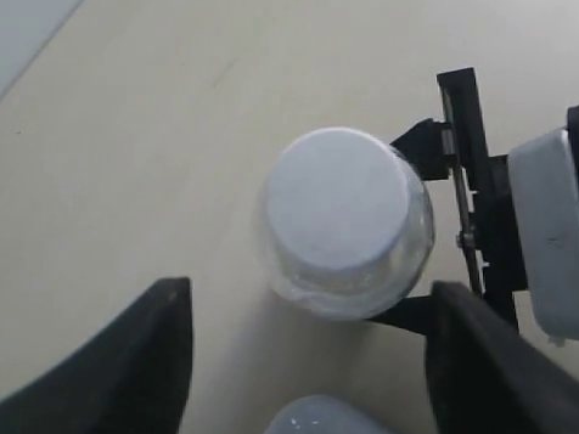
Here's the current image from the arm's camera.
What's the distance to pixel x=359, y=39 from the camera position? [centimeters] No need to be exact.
45 centimeters.
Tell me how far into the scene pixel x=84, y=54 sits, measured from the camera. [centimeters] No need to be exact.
46 centimeters.
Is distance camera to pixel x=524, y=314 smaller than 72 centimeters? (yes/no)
Yes.
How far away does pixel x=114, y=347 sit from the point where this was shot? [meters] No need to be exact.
0.09 meters.
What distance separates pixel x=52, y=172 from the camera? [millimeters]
429 millimeters.
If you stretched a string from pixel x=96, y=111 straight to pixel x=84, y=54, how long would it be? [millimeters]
54 millimeters.
